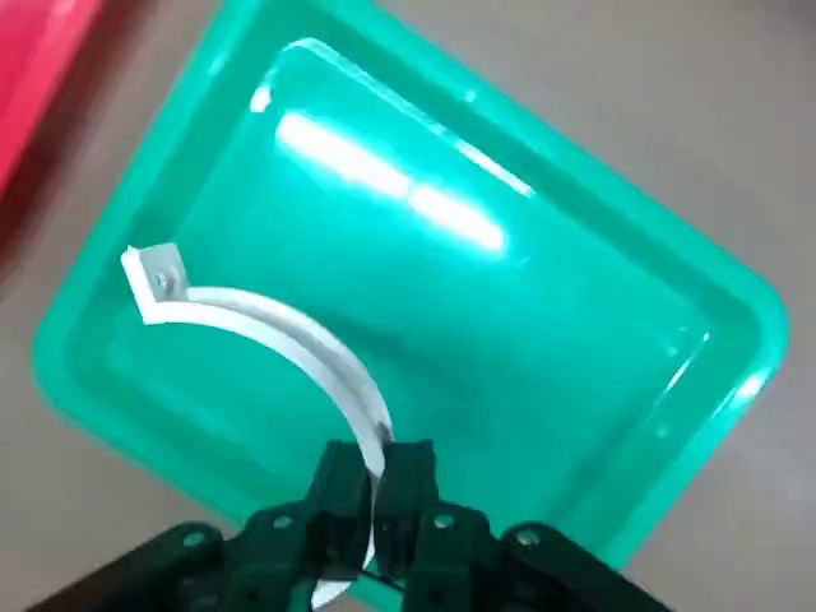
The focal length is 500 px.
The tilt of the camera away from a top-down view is 7°.
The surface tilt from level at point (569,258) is 0°.
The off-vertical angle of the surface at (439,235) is 90°.
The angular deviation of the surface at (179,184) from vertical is 28°.
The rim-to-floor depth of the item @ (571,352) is 2.4 centimetres.
